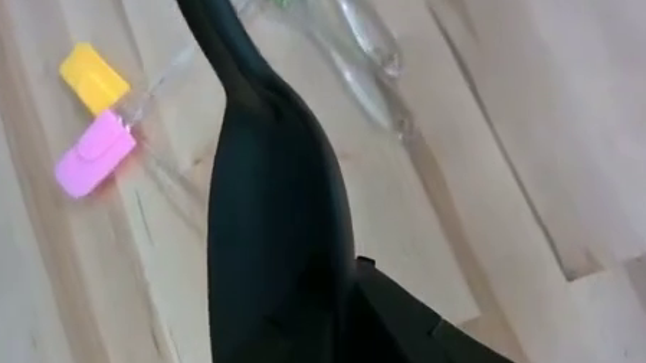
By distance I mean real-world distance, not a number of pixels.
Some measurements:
Operator: what is distance between the spot at pixel <423, 166> and the spot at pixel <383, 55>
Robot: The distance of the spot at pixel <423, 166> from the spot at pixel <383, 55> is about 6.8 centimeters.
Operator: what is distance between the spot at pixel <245, 91> and the spot at pixel <409, 107>
Robot: The distance of the spot at pixel <245, 91> from the spot at pixel <409, 107> is about 17.7 centimeters.
Operator: what is distance between the spot at pixel <253, 180> and the spot at pixel <171, 180>
Robot: The distance of the spot at pixel <253, 180> from the spot at pixel <171, 180> is about 19.5 centimeters.
